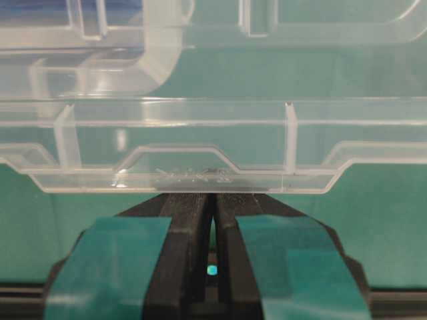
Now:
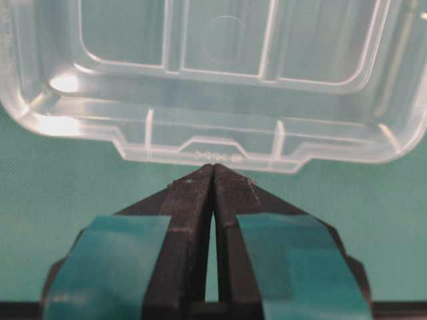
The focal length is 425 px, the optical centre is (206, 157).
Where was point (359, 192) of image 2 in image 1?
out of view
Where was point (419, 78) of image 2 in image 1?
out of view
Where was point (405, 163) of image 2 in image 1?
out of view
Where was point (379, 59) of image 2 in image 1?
out of view
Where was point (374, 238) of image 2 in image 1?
out of view
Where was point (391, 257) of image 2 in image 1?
out of view
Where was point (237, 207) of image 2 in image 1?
on the gripper
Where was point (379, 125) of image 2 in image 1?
out of view
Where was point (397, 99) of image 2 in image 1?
out of view
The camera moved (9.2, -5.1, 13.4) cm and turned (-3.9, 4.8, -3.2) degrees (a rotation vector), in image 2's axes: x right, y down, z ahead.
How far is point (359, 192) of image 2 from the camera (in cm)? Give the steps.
Same point in image 1: out of view, so can't triangulate
Depth by eye ≈ 24.3 cm
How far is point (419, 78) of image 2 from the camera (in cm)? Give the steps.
Same point in image 1: out of view, so can't triangulate
Depth by eye ≈ 20.9 cm
